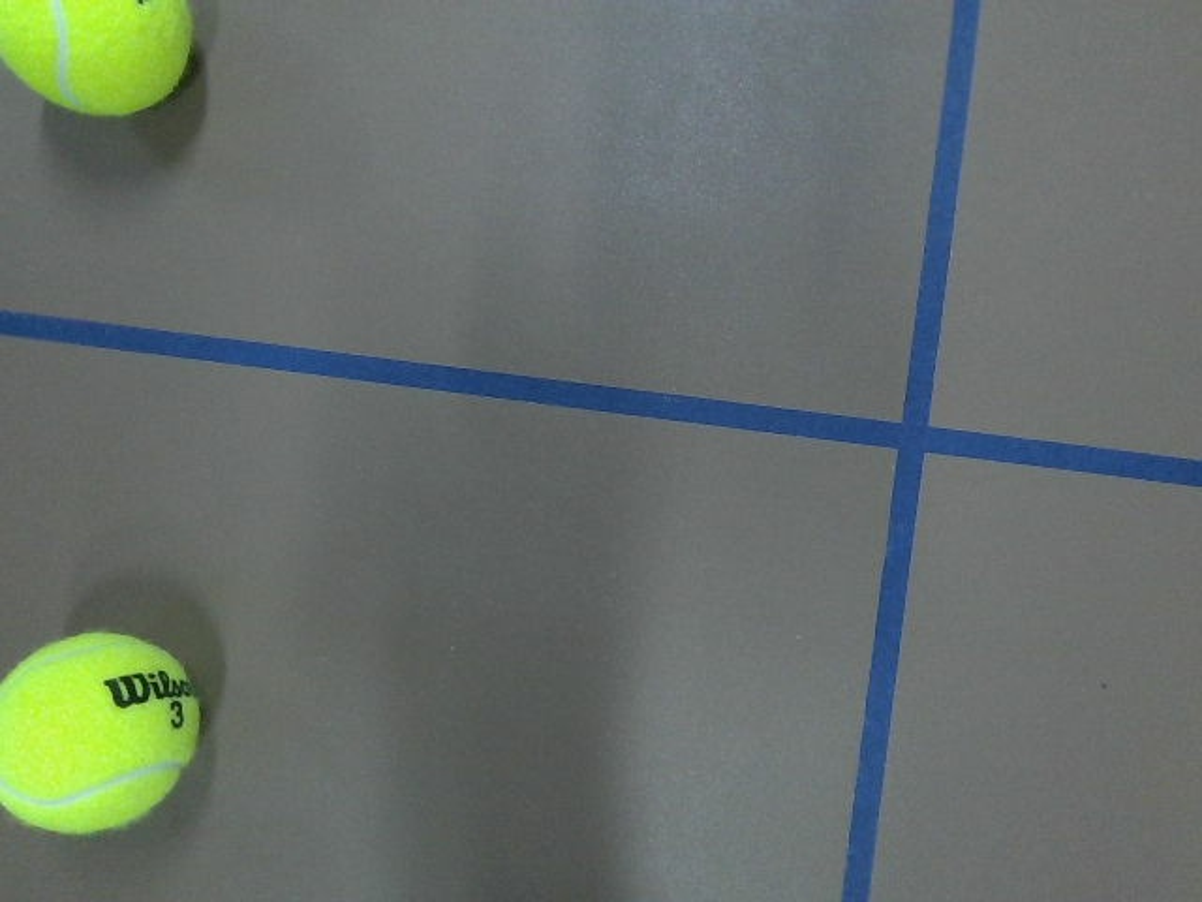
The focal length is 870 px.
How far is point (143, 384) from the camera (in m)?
0.354
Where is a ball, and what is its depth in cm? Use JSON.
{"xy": [98, 709], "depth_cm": 29.2}
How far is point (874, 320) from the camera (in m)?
0.341
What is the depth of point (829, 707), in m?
0.337
